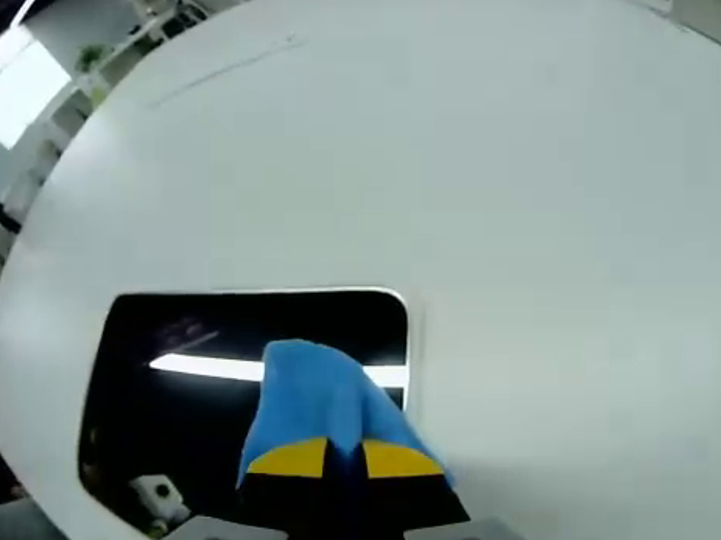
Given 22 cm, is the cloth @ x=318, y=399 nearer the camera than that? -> yep
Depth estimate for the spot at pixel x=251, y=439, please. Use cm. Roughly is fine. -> It's about 12 cm away.
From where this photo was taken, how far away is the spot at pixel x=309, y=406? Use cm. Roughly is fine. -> About 12 cm.
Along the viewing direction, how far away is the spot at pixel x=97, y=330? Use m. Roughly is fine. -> Estimated at 0.21 m.
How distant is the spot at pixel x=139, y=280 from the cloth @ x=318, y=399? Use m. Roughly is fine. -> 0.19 m or so.
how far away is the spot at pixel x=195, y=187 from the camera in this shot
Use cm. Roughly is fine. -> It's roughly 25 cm from the lens.
